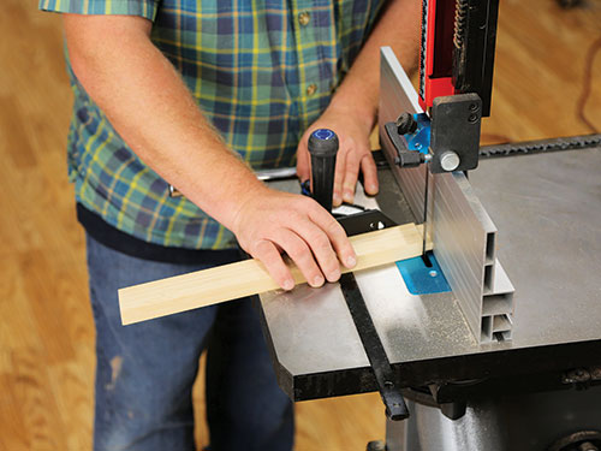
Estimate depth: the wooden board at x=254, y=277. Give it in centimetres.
Somewhere near 160.2 centimetres.
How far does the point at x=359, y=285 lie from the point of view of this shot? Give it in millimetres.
1602 millimetres or so.
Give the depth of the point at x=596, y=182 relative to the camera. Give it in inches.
Somewhere near 68.8 inches.
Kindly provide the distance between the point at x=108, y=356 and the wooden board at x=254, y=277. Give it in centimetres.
It's about 57.1 centimetres.
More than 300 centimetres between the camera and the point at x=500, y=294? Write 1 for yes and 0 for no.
0
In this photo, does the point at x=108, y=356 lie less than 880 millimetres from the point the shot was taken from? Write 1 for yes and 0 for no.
0
